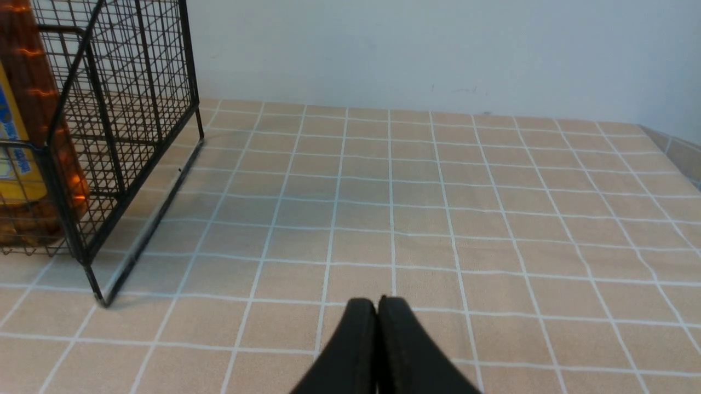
Q1. I'm wondering how far the spot at <373, 213> is from the spot at <408, 113>. [centimeters]
A1. 20.9 centimeters

Q2. I'm wondering how far the spot at <311, 58> is from the spot at <350, 378>. [centimeters]
A2. 52.0 centimeters

Q3. I'm wondering how far the spot at <358, 174> is from the spot at <90, 242>. [centimeters]
A3. 23.8 centimeters

Q4. Need depth of the spot at <57, 270> from the camera. [centimeters]
A4. 34.4 centimeters

Q5. depth of the spot at <408, 113>
[centimeters]
A5. 58.5 centimeters

Q6. The spot at <373, 213> — depth? [centimeters]
A6. 41.8 centimeters

Q7. In this photo, does the spot at <358, 174> lie less than 30 centimeters from the point the shot was taken from?
A7. no

Q8. How far is the spot at <90, 242> from where the picture was taken? [centimeters]
A8. 30.7 centimeters

